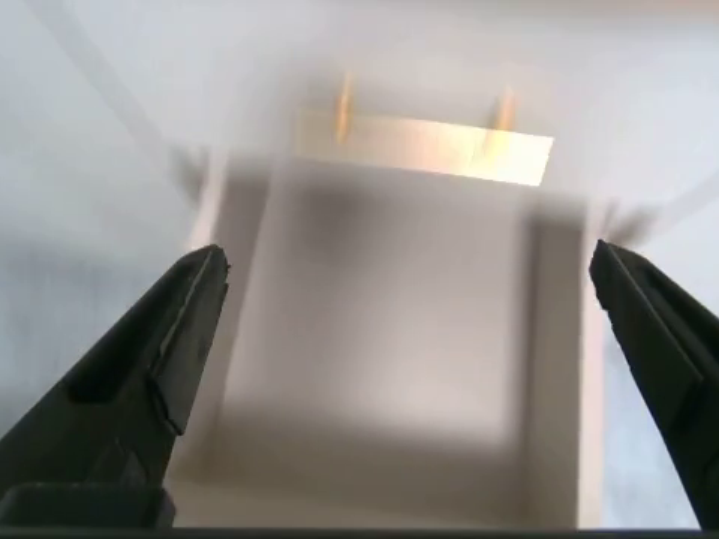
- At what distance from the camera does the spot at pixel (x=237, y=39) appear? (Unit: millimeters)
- 244 mm
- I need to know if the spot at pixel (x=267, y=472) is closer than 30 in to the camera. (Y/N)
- Y
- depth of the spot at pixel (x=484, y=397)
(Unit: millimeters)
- 505 mm
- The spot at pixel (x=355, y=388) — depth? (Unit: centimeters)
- 51.5 cm
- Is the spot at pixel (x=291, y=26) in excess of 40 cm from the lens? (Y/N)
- N
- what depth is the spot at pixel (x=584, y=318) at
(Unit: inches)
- 15.6 in
